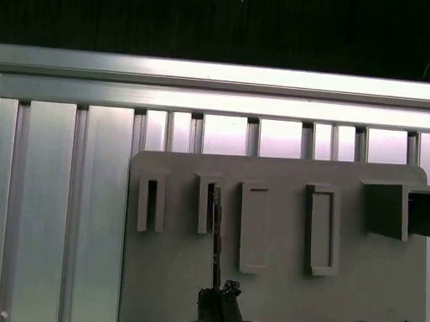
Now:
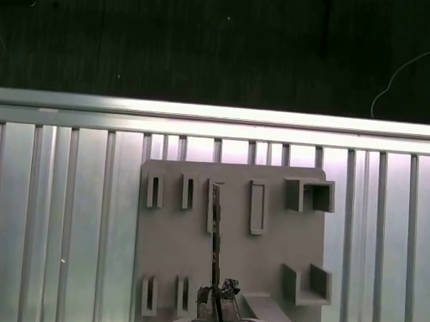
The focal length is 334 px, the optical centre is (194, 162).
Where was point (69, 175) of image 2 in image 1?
[13, 177]
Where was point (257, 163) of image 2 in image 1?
[316, 157]
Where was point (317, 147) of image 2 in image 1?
[410, 132]
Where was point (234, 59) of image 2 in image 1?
[248, 47]
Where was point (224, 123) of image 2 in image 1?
[261, 95]
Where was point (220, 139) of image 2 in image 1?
[258, 119]
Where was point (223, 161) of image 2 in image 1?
[262, 154]
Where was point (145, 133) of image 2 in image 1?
[136, 109]
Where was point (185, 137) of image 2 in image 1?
[201, 115]
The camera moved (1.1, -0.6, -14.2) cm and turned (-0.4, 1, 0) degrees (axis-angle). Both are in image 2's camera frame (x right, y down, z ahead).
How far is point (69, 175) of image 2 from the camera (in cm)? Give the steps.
Match in image 1: (13, 177)
Lens distortion: small
Without the rotation = (13, 177) rotated by (0.4, -1, 0) degrees = (5, 175)
Shift in x = 5 − 69 = -64 px
Pixels from centre = 5 − 194 = -189 px
Depth = (focal length × move right − pixels from centre × move ahead) / shift = (334 × 1.1 − (-189) × (-14.2)) / (-64) = (367.4 − 2683.8) / (-64) = -2316.4 / (-64) = 36.2 cm
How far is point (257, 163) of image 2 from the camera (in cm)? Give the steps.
Match in image 1: (316, 157)
Lens distortion: small
Without the rotation = (316, 157) rotated by (0.4, -1, 0) degrees = (309, 155)
Shift in x = 309 − 257 = 52 px
Pixels from centre = 309 − 194 = 115 px
Depth = (focal length × move right − pixels from centre × move ahead) / shift = (334 × 1.1 − 115 × (-14.2)) / 52 = (367.4 − (-1633)) / 52 = 2000.4 / 52 = 38.5 cm
